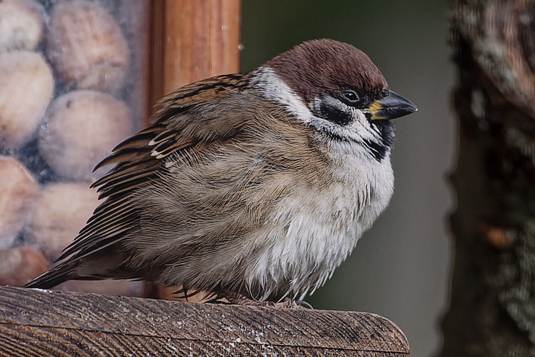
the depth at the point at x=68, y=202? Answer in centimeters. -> 31.9 cm
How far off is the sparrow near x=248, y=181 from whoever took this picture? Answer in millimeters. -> 304 mm
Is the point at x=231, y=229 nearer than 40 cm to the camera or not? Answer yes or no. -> Yes
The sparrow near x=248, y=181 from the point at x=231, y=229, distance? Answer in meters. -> 0.012 m
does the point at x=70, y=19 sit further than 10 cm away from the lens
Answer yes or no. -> Yes
